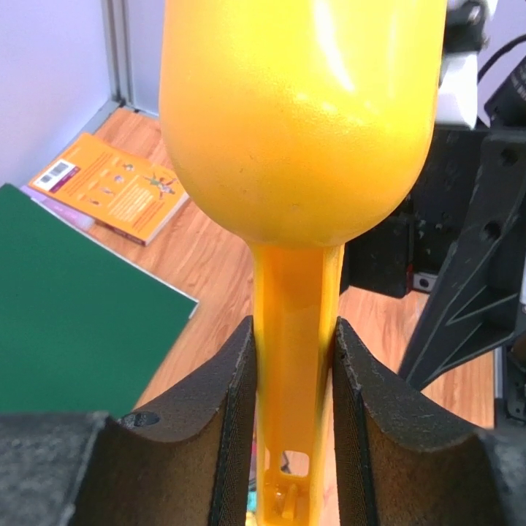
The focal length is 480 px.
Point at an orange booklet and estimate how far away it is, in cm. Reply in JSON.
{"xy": [111, 186], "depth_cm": 70.6}
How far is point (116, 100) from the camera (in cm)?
87.3
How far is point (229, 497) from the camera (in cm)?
8.0
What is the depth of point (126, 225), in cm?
67.4
